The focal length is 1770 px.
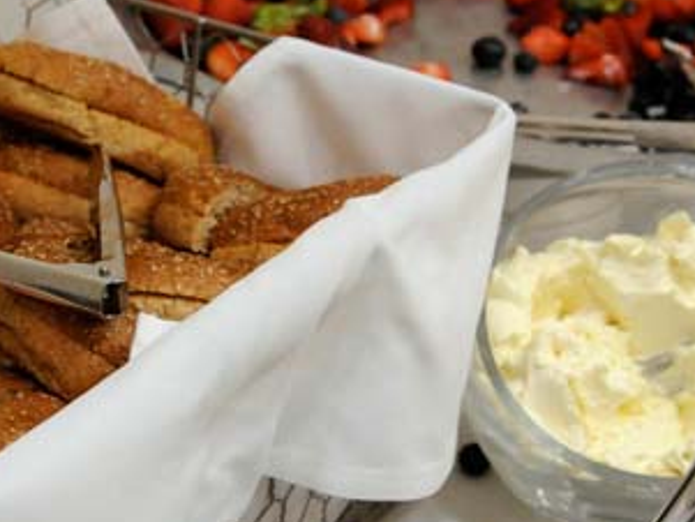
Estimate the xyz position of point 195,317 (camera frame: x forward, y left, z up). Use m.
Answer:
(0.59, 0.05, -0.02)

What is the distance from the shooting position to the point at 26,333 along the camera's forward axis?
2.16ft

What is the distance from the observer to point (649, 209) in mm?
906

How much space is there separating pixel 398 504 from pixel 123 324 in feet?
0.77

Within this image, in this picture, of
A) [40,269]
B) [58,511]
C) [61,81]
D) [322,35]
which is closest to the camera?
[58,511]

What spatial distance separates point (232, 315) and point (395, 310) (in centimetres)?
10

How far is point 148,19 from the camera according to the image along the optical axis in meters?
1.06

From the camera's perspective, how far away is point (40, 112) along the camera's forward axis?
77cm

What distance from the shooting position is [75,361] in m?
0.65

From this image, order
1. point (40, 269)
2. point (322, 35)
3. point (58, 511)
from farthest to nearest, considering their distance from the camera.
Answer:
1. point (322, 35)
2. point (40, 269)
3. point (58, 511)

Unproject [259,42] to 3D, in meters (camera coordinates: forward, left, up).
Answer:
(0.83, 0.04, 0.10)

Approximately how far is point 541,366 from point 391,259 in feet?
0.55

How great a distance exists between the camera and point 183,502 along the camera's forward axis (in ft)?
1.97

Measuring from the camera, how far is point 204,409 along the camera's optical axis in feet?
1.93

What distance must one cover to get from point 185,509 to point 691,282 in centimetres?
34

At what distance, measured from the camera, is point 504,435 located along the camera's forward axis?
80 cm

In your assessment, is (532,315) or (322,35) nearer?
(532,315)

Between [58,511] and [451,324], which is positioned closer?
[58,511]

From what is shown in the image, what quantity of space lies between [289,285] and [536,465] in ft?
0.71

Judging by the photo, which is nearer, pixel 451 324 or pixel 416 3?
pixel 451 324

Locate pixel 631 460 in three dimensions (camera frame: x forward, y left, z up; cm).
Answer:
(79, -13, -9)

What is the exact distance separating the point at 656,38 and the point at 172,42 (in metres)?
0.38

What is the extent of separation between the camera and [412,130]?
2.54 ft
